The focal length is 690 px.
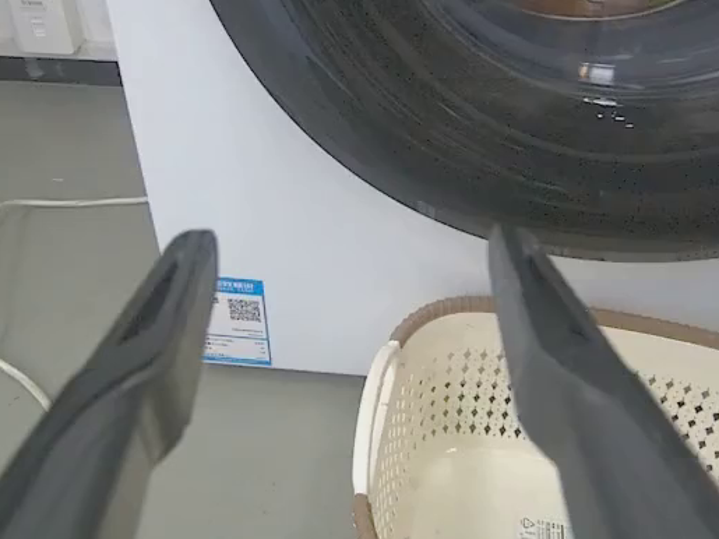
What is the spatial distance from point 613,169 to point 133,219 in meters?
0.607

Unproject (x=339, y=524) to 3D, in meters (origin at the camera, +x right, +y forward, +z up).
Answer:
(-0.015, 0.554, -0.200)

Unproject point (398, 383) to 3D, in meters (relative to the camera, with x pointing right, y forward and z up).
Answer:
(0.028, 0.498, -0.081)

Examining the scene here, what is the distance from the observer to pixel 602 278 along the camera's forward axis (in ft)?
1.660

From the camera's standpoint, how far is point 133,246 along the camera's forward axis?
2.600 ft

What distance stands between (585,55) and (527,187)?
0.307ft

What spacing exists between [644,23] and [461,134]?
13.4 cm

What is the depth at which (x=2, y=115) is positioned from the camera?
1019 millimetres

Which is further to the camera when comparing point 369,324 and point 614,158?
point 369,324

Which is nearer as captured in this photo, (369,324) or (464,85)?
(464,85)

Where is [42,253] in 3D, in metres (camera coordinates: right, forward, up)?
(-0.366, 0.790, 0.018)

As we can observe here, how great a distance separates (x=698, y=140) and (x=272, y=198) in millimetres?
278

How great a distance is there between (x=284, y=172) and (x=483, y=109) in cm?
15.0

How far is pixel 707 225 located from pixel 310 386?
0.375 m

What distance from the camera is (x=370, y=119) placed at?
39.5cm

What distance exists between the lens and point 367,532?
1.256ft

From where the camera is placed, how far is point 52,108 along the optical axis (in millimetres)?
1028

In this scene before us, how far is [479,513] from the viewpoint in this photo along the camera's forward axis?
0.558m

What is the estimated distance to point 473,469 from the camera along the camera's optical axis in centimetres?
58.5

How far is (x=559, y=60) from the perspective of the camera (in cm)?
41.7
